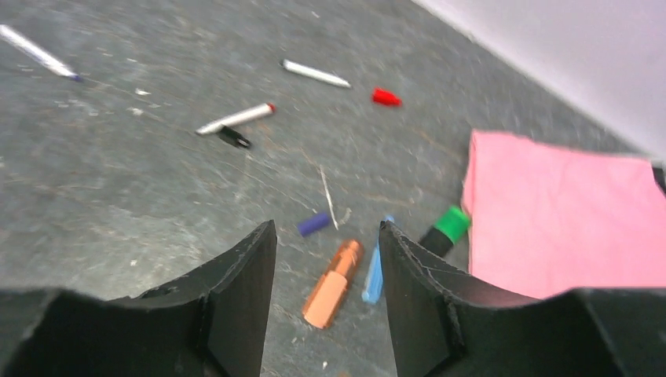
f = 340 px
how far do the fingers have to go forward to get to the blue marker located at x=372, y=275
It's 5.3 centimeters.

remaining end effector advance to the purple cap located at x=312, y=224?
Roughly 10.0 centimeters.

Determine the left-right offset of the purple cap located at x=312, y=224 from the fingertips.
Around 1.6 centimeters left.

Along the tool's pointing axis, how far past the tip is the orange marker located at x=331, y=285?
Approximately 4.3 centimeters.

